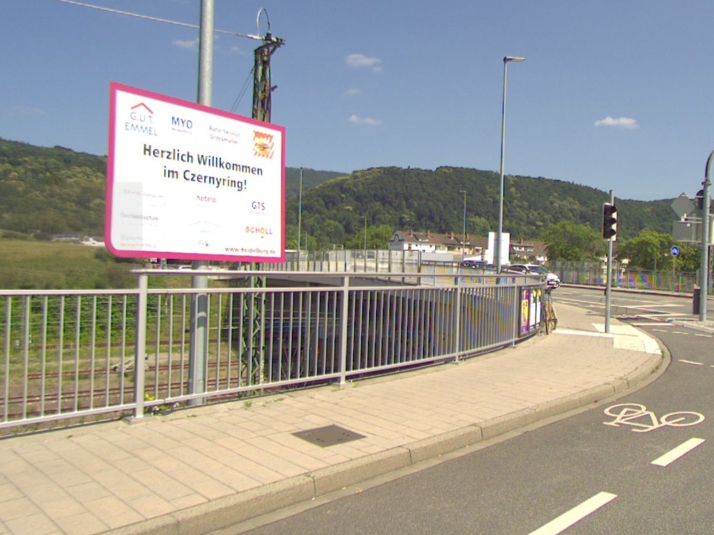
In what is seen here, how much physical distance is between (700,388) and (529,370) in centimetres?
222

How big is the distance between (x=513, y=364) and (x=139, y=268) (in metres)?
5.45

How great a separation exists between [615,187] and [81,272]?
41.9ft

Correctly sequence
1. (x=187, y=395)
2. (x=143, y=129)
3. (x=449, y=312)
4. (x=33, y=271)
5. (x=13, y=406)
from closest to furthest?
1. (x=33, y=271)
2. (x=143, y=129)
3. (x=449, y=312)
4. (x=13, y=406)
5. (x=187, y=395)

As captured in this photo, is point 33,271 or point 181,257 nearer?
point 33,271

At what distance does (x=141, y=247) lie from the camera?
5.94 metres

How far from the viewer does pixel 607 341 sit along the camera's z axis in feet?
39.9

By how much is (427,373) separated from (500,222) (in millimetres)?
16226

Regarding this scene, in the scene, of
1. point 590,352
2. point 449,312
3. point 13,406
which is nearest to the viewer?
point 449,312

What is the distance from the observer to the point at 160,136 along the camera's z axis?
6026 mm

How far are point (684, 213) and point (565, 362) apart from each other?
1087 cm

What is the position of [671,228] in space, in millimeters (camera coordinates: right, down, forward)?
(9227, -1110, 17339)

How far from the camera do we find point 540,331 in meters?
13.3

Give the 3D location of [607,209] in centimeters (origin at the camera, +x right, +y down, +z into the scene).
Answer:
(604, -135, 1440)

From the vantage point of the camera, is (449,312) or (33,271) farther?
(449,312)

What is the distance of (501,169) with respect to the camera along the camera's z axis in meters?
23.3

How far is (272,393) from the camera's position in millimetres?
42411

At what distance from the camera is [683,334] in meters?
14.4

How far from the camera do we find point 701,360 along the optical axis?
33.7 feet

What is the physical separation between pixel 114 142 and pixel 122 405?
36.1 meters

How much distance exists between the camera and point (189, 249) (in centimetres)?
627

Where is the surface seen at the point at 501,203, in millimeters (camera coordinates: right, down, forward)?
(5582, -2351, 23336)

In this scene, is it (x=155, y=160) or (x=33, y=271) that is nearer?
(x=33, y=271)
